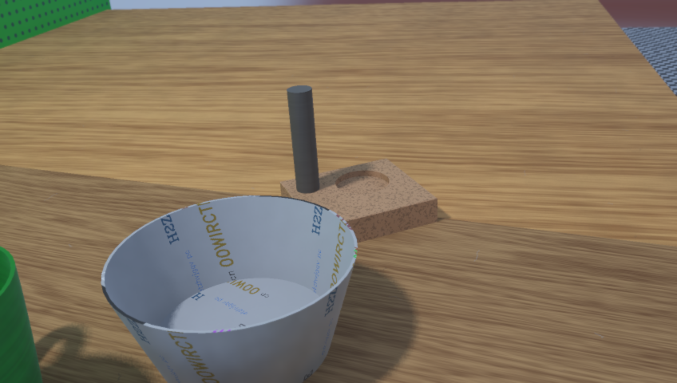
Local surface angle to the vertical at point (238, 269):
17 degrees
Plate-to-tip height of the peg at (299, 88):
2.5 inches
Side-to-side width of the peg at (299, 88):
0.6 inches
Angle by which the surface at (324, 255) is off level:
73 degrees
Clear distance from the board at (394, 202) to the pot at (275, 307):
1.4 inches
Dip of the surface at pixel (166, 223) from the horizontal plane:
74 degrees
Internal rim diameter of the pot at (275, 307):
4.1 inches
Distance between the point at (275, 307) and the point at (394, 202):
4.2 inches
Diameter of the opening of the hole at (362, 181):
1.3 inches
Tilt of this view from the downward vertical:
64 degrees
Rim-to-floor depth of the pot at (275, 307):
1.6 inches
